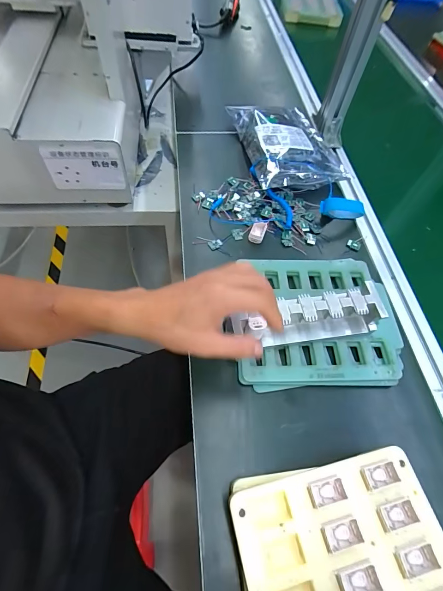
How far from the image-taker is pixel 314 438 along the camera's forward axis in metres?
0.354

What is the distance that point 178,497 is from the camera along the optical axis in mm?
938

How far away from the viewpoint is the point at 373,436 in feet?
1.175

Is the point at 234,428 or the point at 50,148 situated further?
the point at 50,148

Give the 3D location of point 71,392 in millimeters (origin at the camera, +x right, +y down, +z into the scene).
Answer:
(-229, 149, 475)

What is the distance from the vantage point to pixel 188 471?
993mm

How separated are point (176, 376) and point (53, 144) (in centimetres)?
41.8

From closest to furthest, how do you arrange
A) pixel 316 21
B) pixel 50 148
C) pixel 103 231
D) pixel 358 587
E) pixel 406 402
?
1. pixel 358 587
2. pixel 406 402
3. pixel 50 148
4. pixel 316 21
5. pixel 103 231

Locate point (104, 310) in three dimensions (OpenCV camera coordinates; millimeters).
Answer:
(-108, 13, 287)

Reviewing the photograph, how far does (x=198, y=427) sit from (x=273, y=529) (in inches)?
4.89

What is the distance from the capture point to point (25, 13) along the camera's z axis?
2.142ft

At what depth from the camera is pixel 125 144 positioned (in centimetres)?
68.3

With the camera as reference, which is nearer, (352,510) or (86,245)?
(352,510)

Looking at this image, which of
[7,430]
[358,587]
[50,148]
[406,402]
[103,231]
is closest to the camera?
[358,587]

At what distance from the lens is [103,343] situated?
84.5 cm

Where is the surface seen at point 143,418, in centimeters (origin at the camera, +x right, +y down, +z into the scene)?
(-12.3, 19.4, 48.8)

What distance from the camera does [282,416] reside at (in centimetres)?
36.6

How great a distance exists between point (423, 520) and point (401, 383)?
0.151 m

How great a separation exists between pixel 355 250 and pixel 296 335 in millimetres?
204

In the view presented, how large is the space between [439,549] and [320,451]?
119 mm

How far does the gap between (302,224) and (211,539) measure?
0.439m

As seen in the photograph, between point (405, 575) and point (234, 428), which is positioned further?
point (234, 428)

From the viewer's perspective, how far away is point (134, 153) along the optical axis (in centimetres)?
69.7
